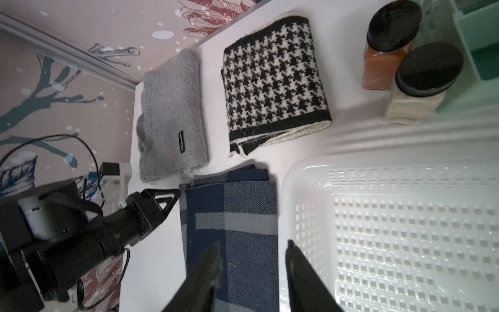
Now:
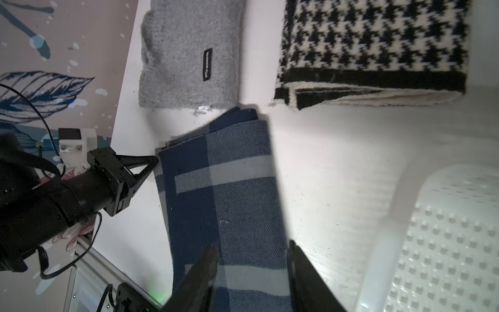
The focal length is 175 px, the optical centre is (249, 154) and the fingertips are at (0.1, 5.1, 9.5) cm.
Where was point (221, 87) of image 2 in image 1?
[192, 154]
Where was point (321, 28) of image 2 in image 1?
[241, 103]
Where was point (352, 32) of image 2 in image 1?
[259, 101]
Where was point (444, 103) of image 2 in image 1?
[328, 127]
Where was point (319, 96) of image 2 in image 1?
[253, 143]
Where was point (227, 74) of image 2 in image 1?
[195, 144]
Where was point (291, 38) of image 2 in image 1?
[228, 112]
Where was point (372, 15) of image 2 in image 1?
[267, 88]
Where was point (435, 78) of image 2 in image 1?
[308, 117]
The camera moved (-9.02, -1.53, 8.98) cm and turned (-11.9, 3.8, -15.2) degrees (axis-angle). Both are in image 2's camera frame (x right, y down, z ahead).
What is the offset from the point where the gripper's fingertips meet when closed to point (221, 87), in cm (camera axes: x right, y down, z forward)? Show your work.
Match in image 1: (192, 154)
Lens distortion: small
Without the rotation = (192, 154) rotated by (11.9, -3.8, 15.2) degrees = (184, 99)
Shift in x = 184 − 221 = -37 px
Pixels from centre = 184 − 249 = -65 px
Depth = (focal length × move right − pixels from centre × move ahead) / shift = (175 × (-9.02) − (-65) × 8.98) / (-37) = (-1578.5 − (-583.7)) / (-37) = -994.8 / (-37) = 26.9 cm
Right of the camera ≈ -4.4 cm
Down from the camera ≈ -9.7 cm
From the fingertips = (right, down, depth) − fingertips = (-4.4, -9.7, 26.9) − (0.1, 5.1, 9.5) = (-4.5, -14.8, 17.4) cm
Would closing now pinch that exact spot? no
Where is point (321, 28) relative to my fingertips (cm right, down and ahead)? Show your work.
Match in image 1: (241, 103)
Lens distortion: small
Without the rotation = (241, 103) rotated by (11.9, -3.8, 15.2) degrees = (248, 59)
Shift in x = 248 − 321 = -73 px
Pixels from centre = 248 − 249 = -1 px
Depth = (focal length × move right − pixels from centre × move ahead) / shift = (175 × (-9.02) − (-1) × 8.98) / (-73) = (-1578.5 − (-8.98)) / (-73) = -1569.52 / (-73) = 21.5 cm
Right of the camera ≈ 8.8 cm
Down from the camera ≈ -14.5 cm
From the fingertips = (right, down, depth) − fingertips = (8.8, -14.5, 21.5) − (0.1, 5.1, 9.5) = (8.7, -19.6, 12.0) cm
Would closing now pinch that exact spot? no
